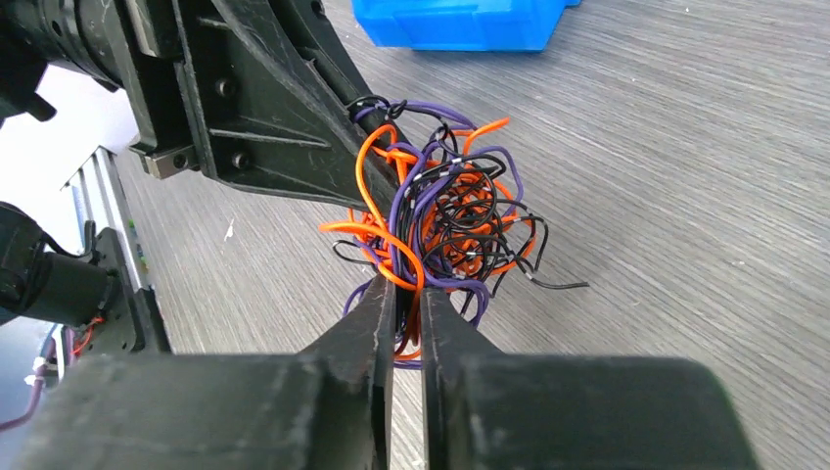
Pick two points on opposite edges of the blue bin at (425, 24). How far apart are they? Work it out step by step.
Physical span ≈ 14.9 cm
Edge pixels: (361, 25), (555, 25)
Span in the image = 555 − 361 = 194 px
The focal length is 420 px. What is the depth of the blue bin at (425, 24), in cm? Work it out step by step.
Depth = focal length × physical span ÷ span in the image = 420 × 14.9 ÷ 194 = 32.3 cm
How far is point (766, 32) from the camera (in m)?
0.233
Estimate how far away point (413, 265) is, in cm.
13.7
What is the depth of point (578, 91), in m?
0.274
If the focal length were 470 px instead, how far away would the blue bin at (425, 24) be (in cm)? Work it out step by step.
Depth = focal length × physical span ÷ span in the image = 470 × 14.9 ÷ 194 = 36.1 cm
